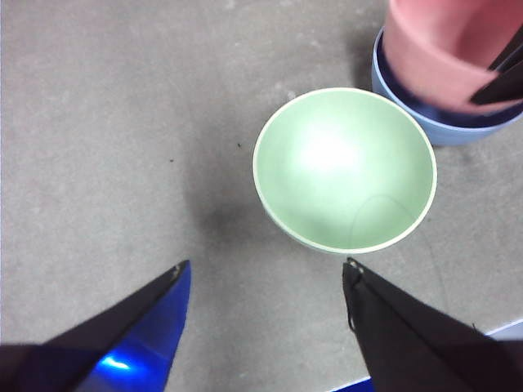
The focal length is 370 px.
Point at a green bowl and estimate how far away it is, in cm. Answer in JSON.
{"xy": [344, 162], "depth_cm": 38.0}
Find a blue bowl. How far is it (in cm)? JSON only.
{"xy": [447, 128], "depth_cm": 31.4}
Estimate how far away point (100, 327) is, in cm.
8.6
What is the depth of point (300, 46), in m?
0.449
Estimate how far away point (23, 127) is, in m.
0.421
